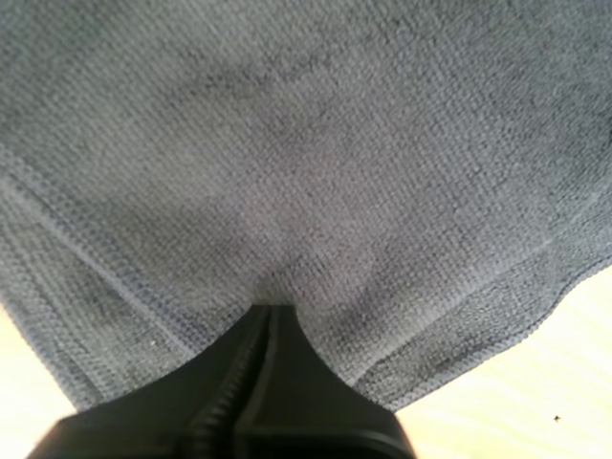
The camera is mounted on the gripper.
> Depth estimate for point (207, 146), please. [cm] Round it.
10 cm
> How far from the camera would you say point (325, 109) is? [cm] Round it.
10 cm
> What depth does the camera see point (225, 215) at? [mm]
103 mm
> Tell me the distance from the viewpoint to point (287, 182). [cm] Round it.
11 cm
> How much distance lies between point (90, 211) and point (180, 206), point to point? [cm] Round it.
2 cm
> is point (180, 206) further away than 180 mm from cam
no
